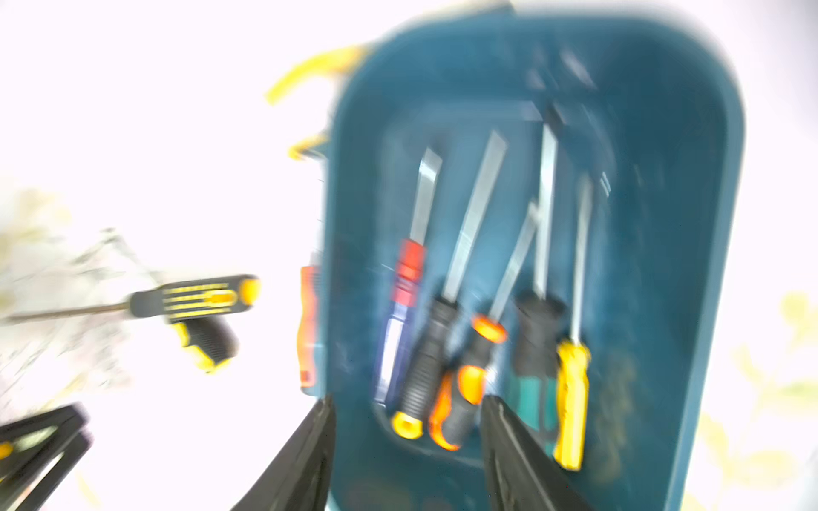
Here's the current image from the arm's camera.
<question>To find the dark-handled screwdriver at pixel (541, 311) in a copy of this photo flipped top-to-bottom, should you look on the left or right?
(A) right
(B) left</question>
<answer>(A) right</answer>
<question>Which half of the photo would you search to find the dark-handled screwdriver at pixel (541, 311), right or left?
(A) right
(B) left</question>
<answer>(A) right</answer>
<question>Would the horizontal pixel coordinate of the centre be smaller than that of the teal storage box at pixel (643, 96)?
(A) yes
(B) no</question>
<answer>(A) yes</answer>
